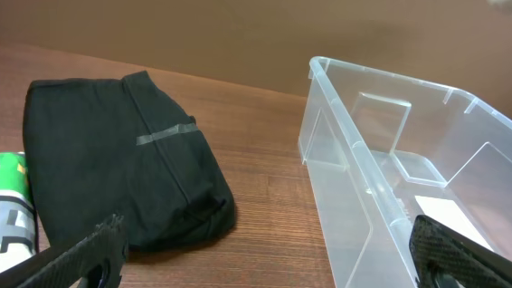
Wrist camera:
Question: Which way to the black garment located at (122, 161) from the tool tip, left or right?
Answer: Left.

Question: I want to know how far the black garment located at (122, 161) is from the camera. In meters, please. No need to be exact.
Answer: ~0.29 m.

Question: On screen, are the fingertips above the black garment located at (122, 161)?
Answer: No.

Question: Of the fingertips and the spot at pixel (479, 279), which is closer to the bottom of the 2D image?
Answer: The spot at pixel (479, 279).

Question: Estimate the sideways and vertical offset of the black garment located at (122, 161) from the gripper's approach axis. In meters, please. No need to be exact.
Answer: 0.15 m left, then 0.09 m down.

